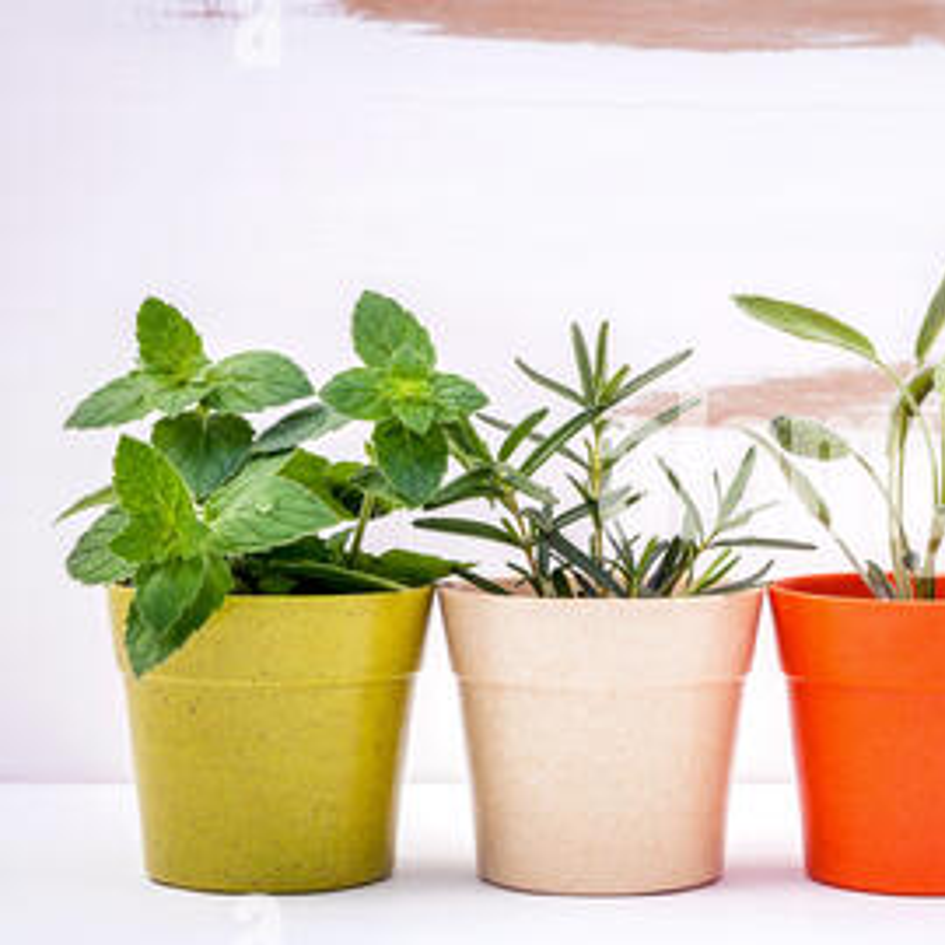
the green plant pot at (278, 740) - width: 3.5in
the rosemary plant at (596, 495) est. width: 3.8in
required jaw opening for the terracotta colored pot at (600, 733): 2.9in
d(the rosemary plant at (596, 495), the orange plant pot at (929, 729)): 4.3in
